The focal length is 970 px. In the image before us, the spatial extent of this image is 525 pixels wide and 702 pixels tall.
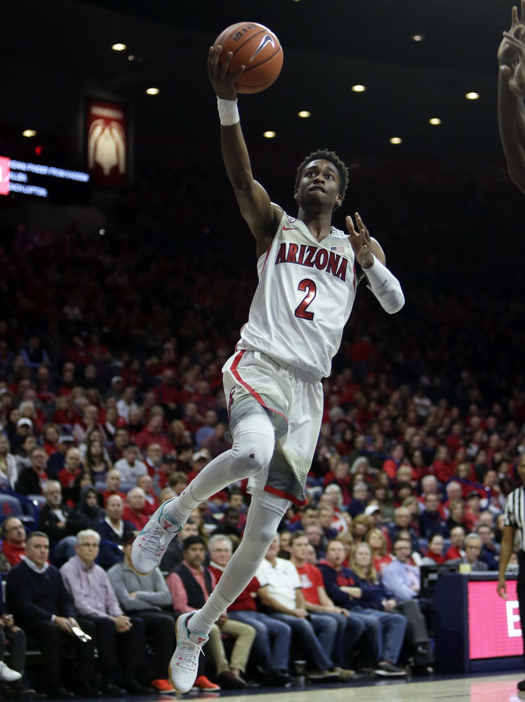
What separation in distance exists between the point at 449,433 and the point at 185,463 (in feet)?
22.0

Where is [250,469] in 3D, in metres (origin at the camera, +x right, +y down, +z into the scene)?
(-0.05, 0.51, 4.21)

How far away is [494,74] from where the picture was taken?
18.6m

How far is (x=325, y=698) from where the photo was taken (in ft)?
19.2

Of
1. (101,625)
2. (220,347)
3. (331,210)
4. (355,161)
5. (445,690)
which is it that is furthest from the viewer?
(355,161)

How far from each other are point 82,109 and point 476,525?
11119 mm

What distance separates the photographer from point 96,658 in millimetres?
8023

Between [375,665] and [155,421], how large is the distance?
14.2 ft

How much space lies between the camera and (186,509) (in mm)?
4660

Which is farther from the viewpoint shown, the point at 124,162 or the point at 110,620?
the point at 124,162

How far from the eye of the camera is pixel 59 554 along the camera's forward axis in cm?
860

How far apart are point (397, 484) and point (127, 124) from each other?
32.6ft

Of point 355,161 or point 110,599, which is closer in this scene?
point 110,599

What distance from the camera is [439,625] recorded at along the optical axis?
387 inches

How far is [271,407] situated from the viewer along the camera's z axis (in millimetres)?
4465

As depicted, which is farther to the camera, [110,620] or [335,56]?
[335,56]

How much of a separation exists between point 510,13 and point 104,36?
6.84 m

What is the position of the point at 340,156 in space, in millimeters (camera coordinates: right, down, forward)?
(1759, -4409, 22062)

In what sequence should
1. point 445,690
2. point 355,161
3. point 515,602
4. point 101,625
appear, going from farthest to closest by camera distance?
point 355,161 → point 515,602 → point 101,625 → point 445,690

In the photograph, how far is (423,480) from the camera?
13.2 metres

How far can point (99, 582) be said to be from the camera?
819 cm

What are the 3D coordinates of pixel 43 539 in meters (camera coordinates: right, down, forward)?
(-1.76, 1.52, 7.86)

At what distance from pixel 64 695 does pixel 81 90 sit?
44.9ft
